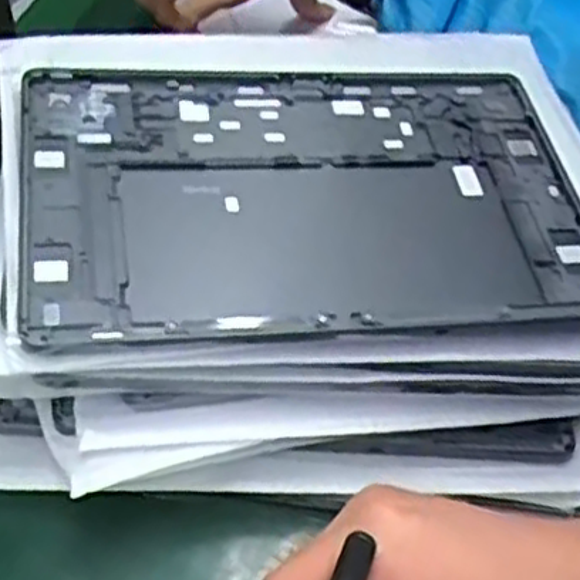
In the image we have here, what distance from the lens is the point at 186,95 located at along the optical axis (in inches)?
17.95

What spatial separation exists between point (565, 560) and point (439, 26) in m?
0.350

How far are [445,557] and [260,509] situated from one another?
130 mm

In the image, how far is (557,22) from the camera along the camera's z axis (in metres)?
0.527

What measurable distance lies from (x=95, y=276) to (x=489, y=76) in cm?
24.5

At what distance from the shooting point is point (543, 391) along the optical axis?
383 mm

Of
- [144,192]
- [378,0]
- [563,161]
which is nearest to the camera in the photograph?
[144,192]

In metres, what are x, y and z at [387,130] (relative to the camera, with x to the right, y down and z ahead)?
(0.049, -0.081, 0.463)

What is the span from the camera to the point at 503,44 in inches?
19.90

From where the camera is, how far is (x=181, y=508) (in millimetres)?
383

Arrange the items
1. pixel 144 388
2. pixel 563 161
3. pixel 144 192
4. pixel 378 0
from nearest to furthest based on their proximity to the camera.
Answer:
pixel 144 388, pixel 144 192, pixel 563 161, pixel 378 0

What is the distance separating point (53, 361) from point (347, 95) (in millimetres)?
218

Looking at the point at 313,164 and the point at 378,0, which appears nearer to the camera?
the point at 313,164

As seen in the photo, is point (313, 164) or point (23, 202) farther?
point (313, 164)

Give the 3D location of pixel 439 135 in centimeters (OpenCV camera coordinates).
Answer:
(7.6, -7.8, 46.2)

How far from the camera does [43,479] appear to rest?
370 millimetres

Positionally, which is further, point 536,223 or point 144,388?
point 536,223

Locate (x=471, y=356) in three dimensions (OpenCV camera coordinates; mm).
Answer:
(76, 28, 377)

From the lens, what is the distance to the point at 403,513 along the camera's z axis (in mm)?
271

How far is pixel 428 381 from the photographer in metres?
0.379

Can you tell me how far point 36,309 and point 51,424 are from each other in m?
0.049

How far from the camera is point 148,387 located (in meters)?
0.365

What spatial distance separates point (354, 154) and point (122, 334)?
0.155 m
